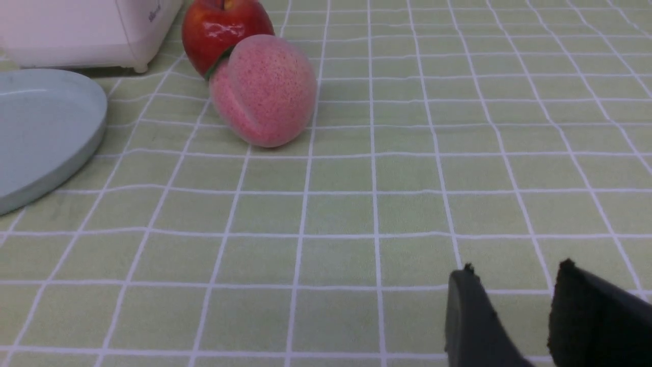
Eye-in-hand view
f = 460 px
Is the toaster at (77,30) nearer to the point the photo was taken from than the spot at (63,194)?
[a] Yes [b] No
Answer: b
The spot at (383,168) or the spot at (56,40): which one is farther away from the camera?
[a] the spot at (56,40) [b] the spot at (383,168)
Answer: a
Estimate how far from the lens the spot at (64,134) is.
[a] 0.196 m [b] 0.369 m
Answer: b
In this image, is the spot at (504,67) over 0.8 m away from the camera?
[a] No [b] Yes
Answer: a
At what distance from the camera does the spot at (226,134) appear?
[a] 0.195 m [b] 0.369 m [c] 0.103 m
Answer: b
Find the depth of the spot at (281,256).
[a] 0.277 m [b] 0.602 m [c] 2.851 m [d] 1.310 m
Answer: a
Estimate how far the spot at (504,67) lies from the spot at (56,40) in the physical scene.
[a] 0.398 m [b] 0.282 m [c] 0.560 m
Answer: a
